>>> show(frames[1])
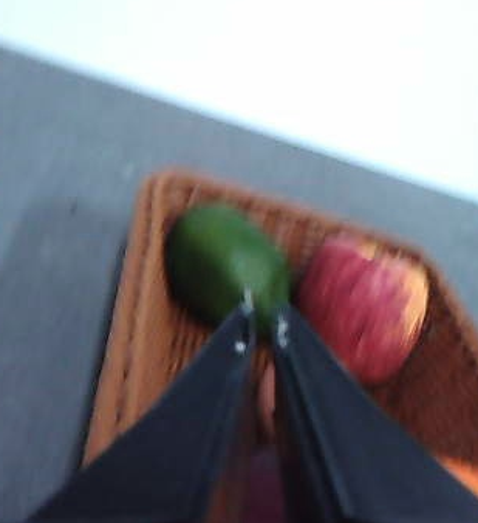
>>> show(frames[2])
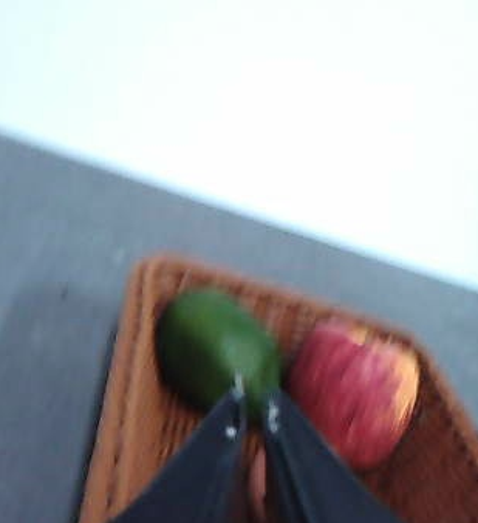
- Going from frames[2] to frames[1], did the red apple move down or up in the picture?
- Up
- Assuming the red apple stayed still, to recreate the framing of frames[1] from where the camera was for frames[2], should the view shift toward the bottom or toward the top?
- Toward the bottom
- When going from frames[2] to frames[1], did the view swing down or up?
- Down
